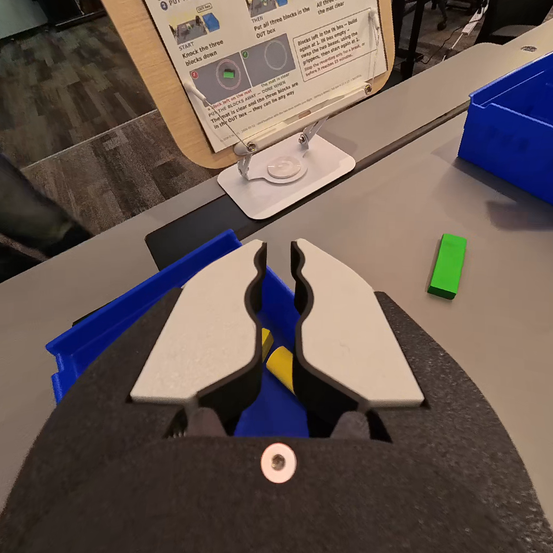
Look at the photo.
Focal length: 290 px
Between the white stand at pixel (288, 173) and the spot at pixel (171, 315), what's closest to the camera? Tell me briefly.
That's the spot at pixel (171, 315).

depth of the spot at pixel (356, 337)
Tell me briefly.
Depth: 3.1 inches.

Distance of the spot at pixel (269, 310) from the lens? Tell me briefly.
Its depth is about 14.0 inches.

What's the distance to the spot at pixel (100, 52) from the camera position? Tell me briefly.
Depth: 142.9 inches.

